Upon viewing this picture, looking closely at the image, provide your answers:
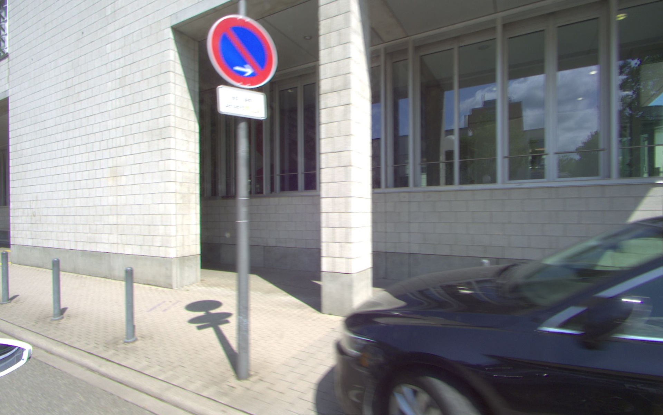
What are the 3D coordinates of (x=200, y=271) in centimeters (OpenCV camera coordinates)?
(-270, 113, 699)

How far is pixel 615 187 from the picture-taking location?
5224 millimetres

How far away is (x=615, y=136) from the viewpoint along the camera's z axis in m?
5.24

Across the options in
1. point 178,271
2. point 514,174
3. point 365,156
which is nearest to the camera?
point 365,156

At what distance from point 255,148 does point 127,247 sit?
13.0 feet

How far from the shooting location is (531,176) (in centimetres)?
670

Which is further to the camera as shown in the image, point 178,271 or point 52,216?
point 52,216

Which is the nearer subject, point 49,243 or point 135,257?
point 135,257

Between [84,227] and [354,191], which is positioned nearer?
[354,191]

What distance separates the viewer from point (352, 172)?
4559 mm

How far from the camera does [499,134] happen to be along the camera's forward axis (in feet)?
19.8

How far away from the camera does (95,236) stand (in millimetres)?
7792

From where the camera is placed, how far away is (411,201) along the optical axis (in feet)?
22.2

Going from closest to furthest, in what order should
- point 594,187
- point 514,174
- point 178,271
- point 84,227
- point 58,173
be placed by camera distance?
point 594,187 < point 178,271 < point 514,174 < point 84,227 < point 58,173

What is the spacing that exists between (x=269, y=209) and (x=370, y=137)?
4255mm

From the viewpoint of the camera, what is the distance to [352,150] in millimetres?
4549

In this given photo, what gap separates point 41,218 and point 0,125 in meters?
7.50

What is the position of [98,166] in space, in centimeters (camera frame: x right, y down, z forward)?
(-529, -103, 770)

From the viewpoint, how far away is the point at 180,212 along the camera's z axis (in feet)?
21.6

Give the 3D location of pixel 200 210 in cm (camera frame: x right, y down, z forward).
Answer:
(-269, -6, 693)

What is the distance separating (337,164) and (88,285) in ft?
18.9

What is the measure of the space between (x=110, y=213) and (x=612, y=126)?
973 cm

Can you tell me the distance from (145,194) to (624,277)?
7.42 meters
